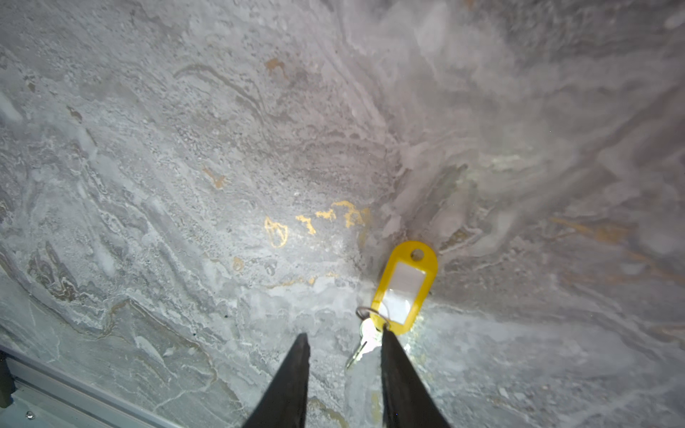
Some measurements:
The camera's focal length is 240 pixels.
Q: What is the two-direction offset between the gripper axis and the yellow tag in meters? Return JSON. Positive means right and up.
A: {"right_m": 0.032, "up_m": 0.011}
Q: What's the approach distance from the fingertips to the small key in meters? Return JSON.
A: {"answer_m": 0.026}
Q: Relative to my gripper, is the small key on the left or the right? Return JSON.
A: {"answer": "right"}
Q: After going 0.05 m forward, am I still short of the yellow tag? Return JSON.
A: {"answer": false}
